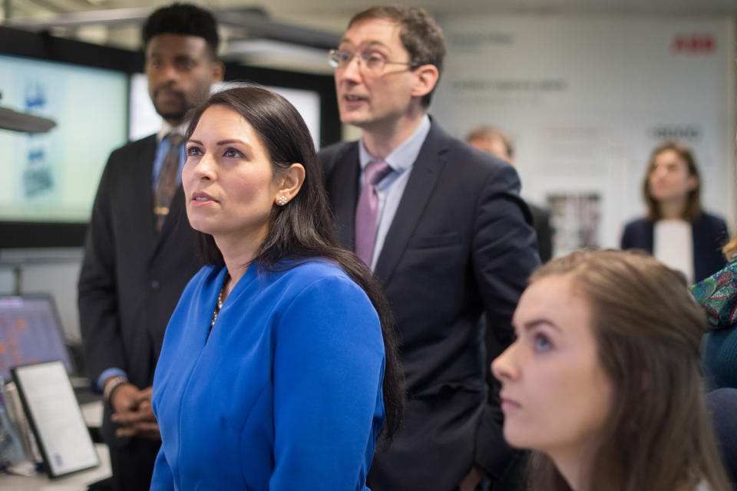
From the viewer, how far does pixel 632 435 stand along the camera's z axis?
74 centimetres

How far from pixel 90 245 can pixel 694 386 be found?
1.70 m

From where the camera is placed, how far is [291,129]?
4.18ft

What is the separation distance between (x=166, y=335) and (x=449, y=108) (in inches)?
175

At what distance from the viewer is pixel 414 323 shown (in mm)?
1638

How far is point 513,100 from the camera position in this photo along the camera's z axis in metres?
5.50

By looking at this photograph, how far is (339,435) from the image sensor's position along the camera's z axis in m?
1.08

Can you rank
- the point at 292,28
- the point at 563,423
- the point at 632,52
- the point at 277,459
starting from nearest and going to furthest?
1. the point at 563,423
2. the point at 277,459
3. the point at 292,28
4. the point at 632,52

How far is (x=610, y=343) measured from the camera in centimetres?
74

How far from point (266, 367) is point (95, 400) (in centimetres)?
178

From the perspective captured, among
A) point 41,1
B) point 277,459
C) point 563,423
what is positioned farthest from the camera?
point 41,1

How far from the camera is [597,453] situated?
76cm

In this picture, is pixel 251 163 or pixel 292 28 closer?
pixel 251 163

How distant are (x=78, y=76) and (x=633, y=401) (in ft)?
8.60

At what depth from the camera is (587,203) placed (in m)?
5.51

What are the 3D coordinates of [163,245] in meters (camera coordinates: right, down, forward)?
(-0.52, 0.00, 1.84)

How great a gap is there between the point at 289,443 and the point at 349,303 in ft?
0.75

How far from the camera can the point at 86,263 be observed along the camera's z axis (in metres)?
2.04

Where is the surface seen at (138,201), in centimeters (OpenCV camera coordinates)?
(-61, -12, 194)

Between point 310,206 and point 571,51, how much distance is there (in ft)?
15.5

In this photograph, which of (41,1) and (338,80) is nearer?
(338,80)

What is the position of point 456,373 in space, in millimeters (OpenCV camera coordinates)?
(203, 296, 1674)

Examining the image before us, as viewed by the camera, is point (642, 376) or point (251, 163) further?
point (251, 163)
